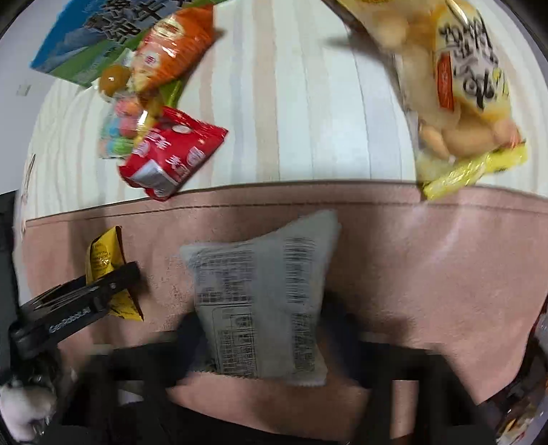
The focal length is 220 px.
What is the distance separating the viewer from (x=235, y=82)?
0.123 metres

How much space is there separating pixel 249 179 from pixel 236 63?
87 millimetres

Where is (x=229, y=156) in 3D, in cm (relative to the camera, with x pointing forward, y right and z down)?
(12.5, -2.6, -3.9)

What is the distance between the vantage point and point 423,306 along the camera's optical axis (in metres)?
0.096

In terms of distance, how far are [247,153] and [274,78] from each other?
0.169 ft

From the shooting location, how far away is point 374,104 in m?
0.099

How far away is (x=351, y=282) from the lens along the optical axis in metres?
0.108

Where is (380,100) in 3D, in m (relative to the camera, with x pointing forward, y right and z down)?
(0.100, 0.059, -0.069)

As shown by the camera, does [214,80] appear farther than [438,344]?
Yes

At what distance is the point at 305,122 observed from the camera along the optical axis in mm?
111

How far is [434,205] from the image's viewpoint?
0.094m

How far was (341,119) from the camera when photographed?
10.5 cm

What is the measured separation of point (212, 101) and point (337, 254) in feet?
0.407

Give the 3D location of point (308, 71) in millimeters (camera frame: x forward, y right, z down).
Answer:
(109, 21, -91)

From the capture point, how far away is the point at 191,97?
0.133 meters

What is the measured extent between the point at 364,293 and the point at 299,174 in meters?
0.072

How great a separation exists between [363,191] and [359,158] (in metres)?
0.017

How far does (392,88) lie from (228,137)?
0.104 meters

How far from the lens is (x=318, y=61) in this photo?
10.7cm
